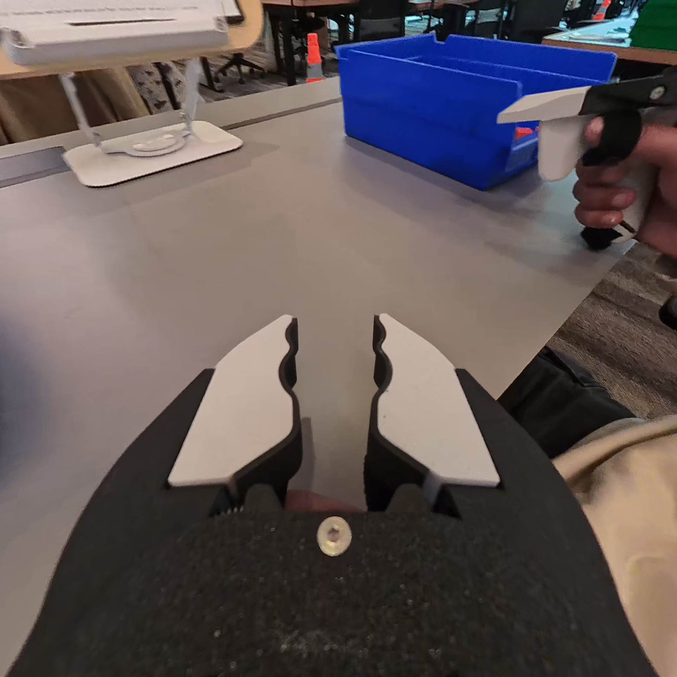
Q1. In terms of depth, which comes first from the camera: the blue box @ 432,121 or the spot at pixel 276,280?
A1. The spot at pixel 276,280.

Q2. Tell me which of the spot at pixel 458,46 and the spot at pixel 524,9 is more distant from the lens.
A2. The spot at pixel 524,9.

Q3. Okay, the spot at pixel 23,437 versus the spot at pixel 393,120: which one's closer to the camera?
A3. The spot at pixel 23,437.

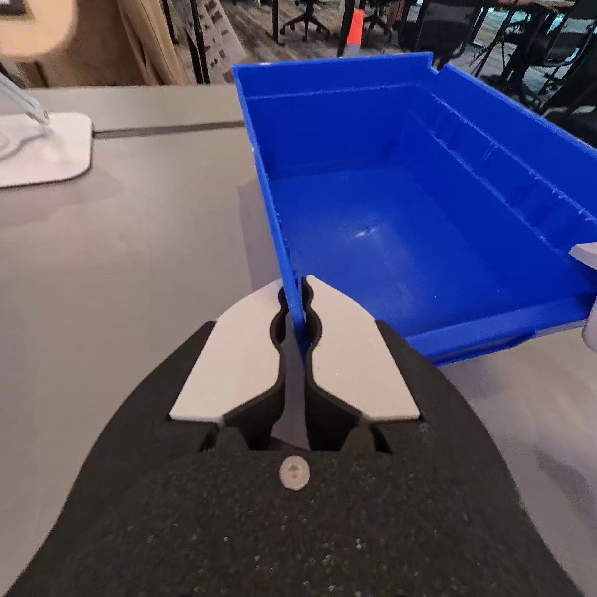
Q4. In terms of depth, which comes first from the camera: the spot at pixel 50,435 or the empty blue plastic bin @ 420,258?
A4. The spot at pixel 50,435.

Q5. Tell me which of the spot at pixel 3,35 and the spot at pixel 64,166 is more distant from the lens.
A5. The spot at pixel 64,166.

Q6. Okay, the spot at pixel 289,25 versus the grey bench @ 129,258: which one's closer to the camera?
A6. The grey bench @ 129,258.

